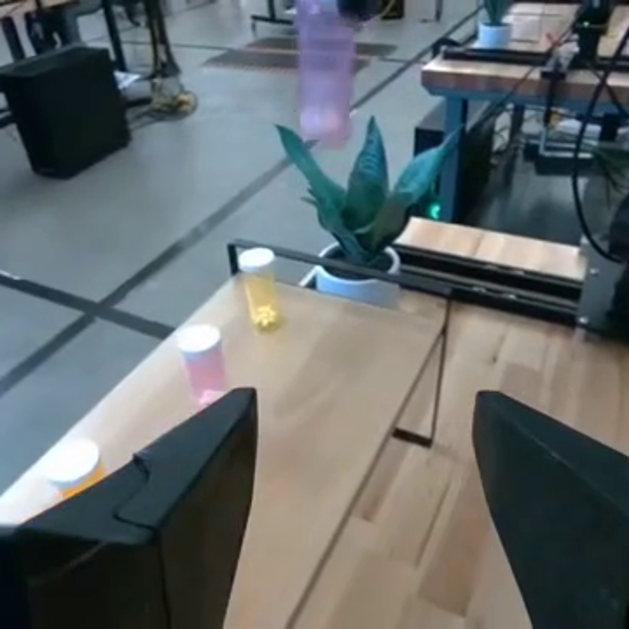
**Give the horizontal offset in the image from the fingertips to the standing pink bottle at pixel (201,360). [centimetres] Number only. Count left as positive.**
+8.9

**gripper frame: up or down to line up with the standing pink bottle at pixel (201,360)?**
down

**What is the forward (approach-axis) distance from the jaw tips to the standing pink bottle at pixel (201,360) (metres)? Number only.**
0.232

